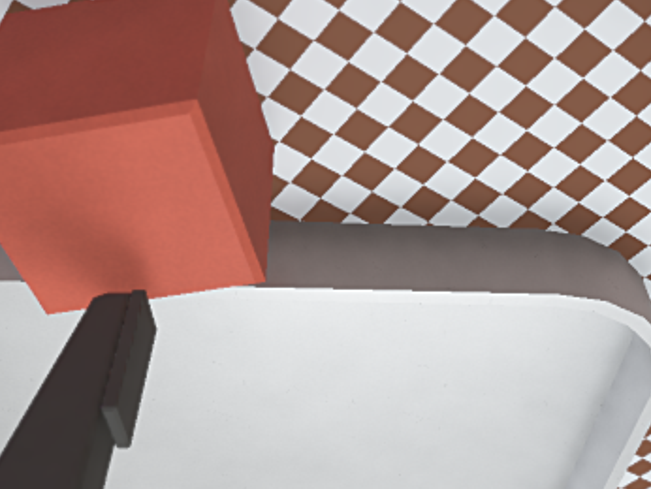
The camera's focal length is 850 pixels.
**Question:** If I'm looking through this camera, how far away is the surface at x=260, y=38? (Unit: inches)
**Answer:** 6.4

**Question:** is the camera less than 20 in away from the tray at x=245, y=418
**Answer:** yes

**Question:** Which is further into the scene, the surface at x=362, y=32 or the block at x=119, y=147?
**Answer:** surface at x=362, y=32

**Question:** Work out how far the surface at x=221, y=76 is from the camera's viewpoint. (Unit: inches)
**Answer:** 5.6

**Question:** Nearer to camera: the surface at x=330, y=350, or the surface at x=185, y=463?
**Answer:** surface at x=330, y=350

**Question:** Is the surface at x=586, y=23 nearer than 2.8 in to the camera or not?
**Answer:** no

**Question:** Is the surface at x=414, y=316 out past 5 in from the camera?
**Answer:** yes

